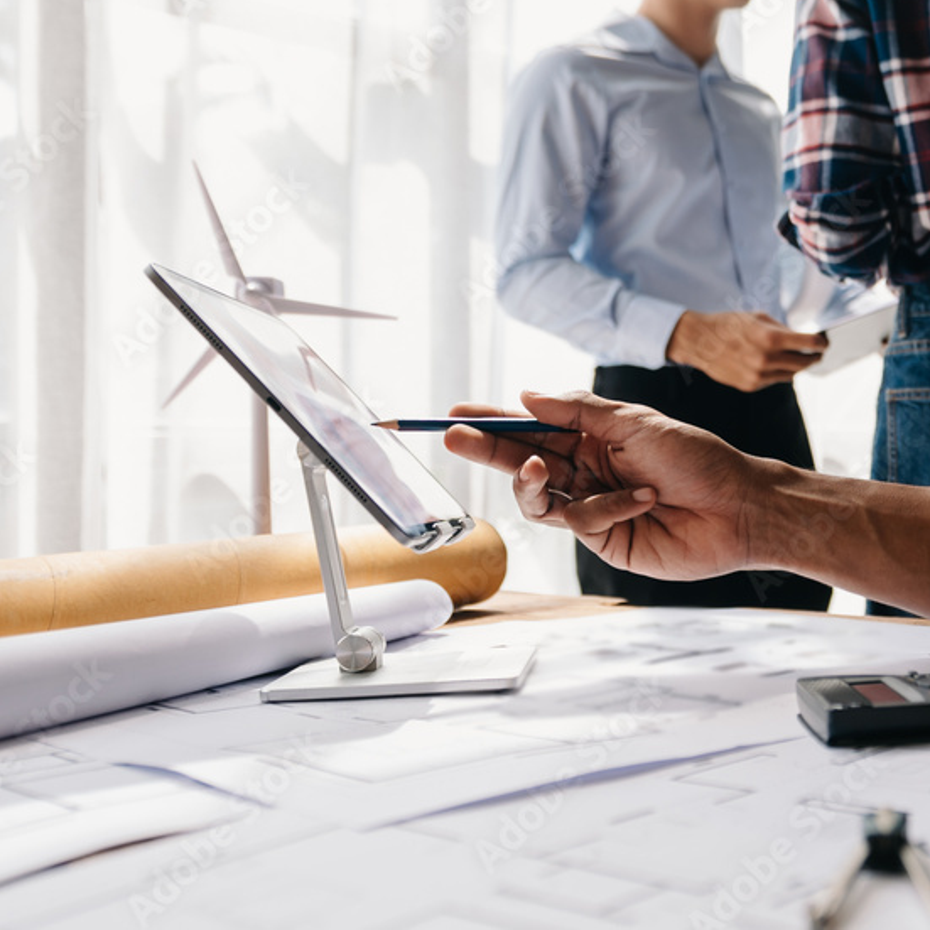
Find the true width of the wind turbine model at (267, 304). Round it.
Answer:
17 centimeters
What distance is the wind turbine model at (267, 304) from the camera at? Round it.
Answer:
105 centimeters
Distance from the rolled blueprint at (98, 667) to the wind turbine model at (267, 304)? Round it.
Answer:
48 centimeters
